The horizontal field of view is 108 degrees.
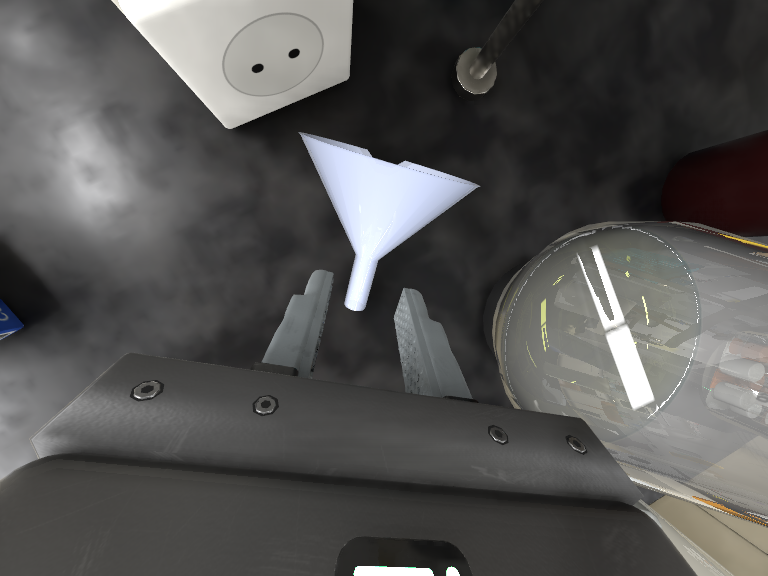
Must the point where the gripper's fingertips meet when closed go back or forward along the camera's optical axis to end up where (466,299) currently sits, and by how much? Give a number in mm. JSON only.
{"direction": "forward", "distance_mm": 78}

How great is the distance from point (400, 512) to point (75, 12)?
1.004 ft

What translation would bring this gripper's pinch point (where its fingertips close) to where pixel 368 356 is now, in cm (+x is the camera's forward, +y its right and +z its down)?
(7.1, -0.2, 5.0)

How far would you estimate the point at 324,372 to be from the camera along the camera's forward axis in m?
0.22

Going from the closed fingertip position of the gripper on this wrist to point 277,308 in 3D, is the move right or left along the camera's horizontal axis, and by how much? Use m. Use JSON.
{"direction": "left", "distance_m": 0.069}

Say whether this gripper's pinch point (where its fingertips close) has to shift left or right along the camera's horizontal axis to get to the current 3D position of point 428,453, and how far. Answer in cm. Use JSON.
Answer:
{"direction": "right", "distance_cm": 1.9}

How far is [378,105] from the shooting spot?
203mm

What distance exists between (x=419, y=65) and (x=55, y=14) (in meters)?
0.23

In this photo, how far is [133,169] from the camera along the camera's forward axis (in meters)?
0.18

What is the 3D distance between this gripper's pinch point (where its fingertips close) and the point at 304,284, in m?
0.08

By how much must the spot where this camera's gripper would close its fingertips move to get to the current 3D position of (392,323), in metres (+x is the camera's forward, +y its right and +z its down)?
(0.071, 0.017, 0.024)

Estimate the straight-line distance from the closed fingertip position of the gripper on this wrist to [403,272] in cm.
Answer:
7.4

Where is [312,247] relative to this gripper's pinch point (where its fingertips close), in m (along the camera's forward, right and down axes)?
(0.055, -0.043, -0.034)

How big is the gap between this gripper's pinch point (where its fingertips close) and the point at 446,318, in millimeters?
101

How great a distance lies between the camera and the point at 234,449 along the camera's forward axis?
4.6 centimetres

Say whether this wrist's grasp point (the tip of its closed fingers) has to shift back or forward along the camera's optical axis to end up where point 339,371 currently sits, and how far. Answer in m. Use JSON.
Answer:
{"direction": "forward", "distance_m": 0.069}

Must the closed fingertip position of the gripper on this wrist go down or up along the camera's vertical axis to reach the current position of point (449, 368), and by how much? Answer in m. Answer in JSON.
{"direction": "down", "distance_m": 0.024}

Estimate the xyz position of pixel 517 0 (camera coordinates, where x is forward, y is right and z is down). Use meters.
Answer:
(0.146, 0.070, -0.150)

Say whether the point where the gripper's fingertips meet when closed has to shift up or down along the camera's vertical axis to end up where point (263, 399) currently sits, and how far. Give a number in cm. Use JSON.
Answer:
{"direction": "down", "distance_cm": 1.8}

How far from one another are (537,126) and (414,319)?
205 millimetres
